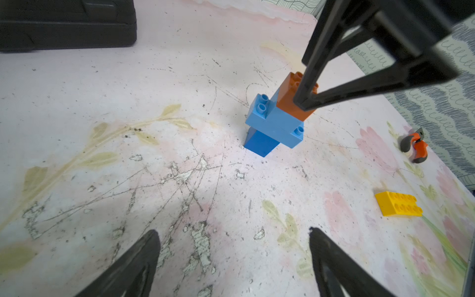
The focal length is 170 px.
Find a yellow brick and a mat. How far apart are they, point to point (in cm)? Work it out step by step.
Yellow brick: pixel (397, 204), depth ≈ 24.7 cm
Mat: pixel (103, 89), depth ≈ 18.7 cm
Gap in the image plane ≈ 41.5 cm
Depth gap = 24.7 - 18.7 = 6.0 cm
Straight-line distance = sqrt(gap in the image plane^2 + depth gap^2) = sqrt(41.5^2 + 6.0^2) = 41.9 cm
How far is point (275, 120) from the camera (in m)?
0.170
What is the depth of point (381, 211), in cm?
25.9
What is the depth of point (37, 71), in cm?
17.0
